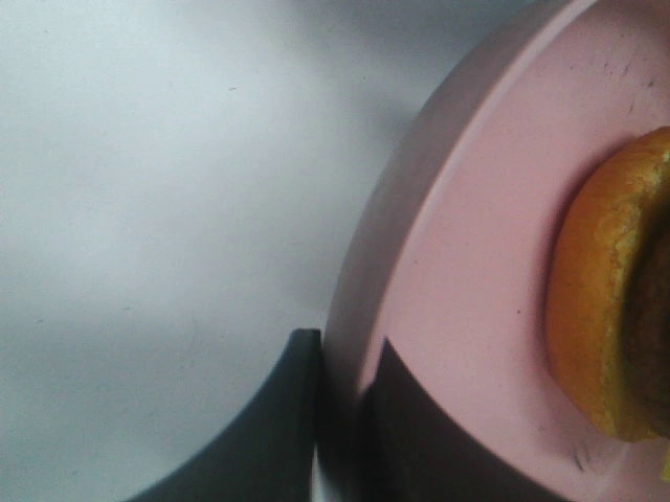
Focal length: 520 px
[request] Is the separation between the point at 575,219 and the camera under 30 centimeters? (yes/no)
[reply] Yes.
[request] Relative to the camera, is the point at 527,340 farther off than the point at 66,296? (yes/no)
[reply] No.
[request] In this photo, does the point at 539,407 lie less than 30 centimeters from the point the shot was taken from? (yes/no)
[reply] Yes.
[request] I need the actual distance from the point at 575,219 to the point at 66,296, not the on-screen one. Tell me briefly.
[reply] About 18.3 centimeters apart.
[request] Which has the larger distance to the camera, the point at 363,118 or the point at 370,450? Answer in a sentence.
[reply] The point at 363,118 is deeper.
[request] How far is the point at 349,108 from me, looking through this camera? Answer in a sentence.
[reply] The depth is 25.6 centimeters.
